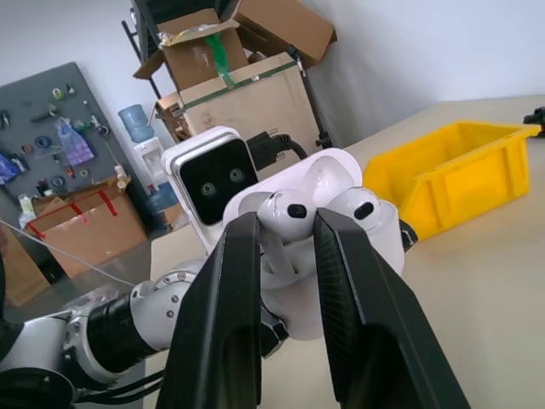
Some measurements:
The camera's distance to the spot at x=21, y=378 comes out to 0.234 meters.
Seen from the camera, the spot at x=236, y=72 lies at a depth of 1.134 meters.
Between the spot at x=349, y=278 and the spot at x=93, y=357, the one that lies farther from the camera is the spot at x=93, y=357.
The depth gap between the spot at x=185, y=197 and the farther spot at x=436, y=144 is 0.270 meters.
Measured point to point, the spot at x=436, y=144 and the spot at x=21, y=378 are 0.509 meters apart.
